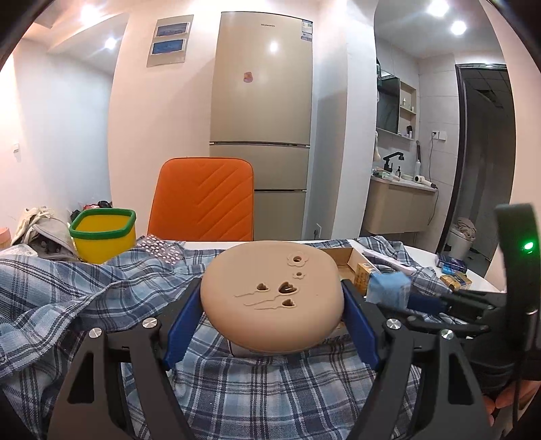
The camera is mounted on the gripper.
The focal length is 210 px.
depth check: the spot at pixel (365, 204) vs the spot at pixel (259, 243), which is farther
the spot at pixel (365, 204)

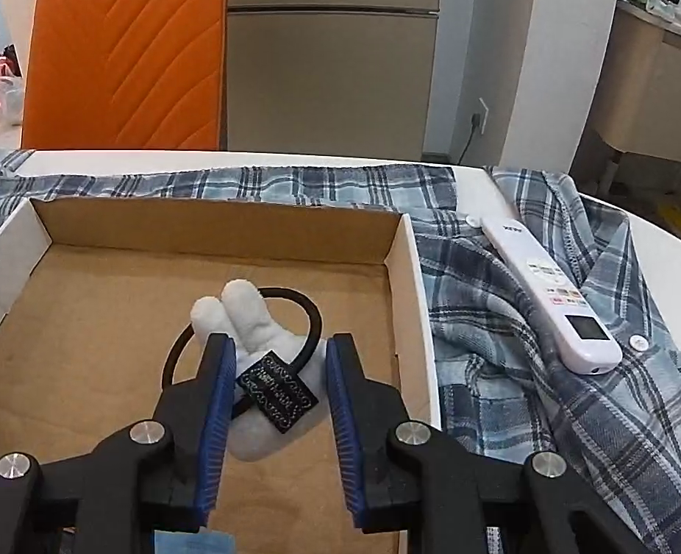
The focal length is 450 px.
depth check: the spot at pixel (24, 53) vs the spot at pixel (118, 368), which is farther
the spot at pixel (24, 53)

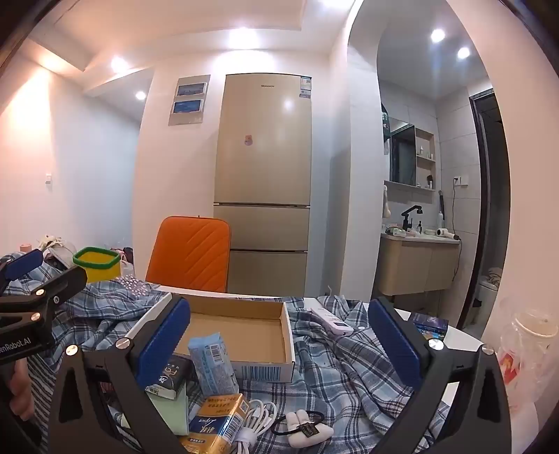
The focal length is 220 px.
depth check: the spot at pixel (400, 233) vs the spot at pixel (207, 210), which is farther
the spot at pixel (207, 210)

